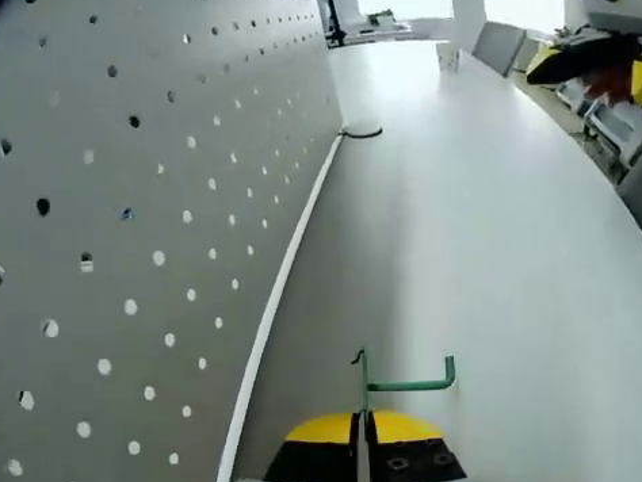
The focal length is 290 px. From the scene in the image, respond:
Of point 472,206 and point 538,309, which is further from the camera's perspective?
point 472,206

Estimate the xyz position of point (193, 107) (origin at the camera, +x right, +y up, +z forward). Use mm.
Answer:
(-65, 68, 123)

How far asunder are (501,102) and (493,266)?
1.379 ft

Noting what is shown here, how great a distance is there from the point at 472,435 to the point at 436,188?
0.21 meters

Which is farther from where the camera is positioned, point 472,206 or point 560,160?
point 560,160

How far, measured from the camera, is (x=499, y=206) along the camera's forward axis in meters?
0.22

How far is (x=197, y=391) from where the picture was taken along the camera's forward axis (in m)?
0.12

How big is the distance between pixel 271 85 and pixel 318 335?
0.18m

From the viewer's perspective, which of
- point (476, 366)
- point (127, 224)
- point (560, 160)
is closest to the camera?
point (127, 224)

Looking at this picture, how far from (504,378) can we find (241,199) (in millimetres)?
187

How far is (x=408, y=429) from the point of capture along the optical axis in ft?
0.24

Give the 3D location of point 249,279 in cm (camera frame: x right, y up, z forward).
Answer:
(-4.5, -2.3, 17.6)

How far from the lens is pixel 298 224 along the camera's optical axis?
0.25m

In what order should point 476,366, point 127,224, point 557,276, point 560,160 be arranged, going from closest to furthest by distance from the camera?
point 127,224
point 476,366
point 557,276
point 560,160

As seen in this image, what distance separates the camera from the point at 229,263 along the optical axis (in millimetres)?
156

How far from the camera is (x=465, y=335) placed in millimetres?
150

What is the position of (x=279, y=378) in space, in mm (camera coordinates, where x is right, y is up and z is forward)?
(-28, -84, 162)

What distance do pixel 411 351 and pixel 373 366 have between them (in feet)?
0.08

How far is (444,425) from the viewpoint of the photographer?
4.57 inches

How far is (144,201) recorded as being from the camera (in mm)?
100

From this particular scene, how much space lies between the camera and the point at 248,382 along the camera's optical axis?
160 millimetres

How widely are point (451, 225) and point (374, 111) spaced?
30.6cm

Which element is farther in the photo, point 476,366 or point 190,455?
point 476,366
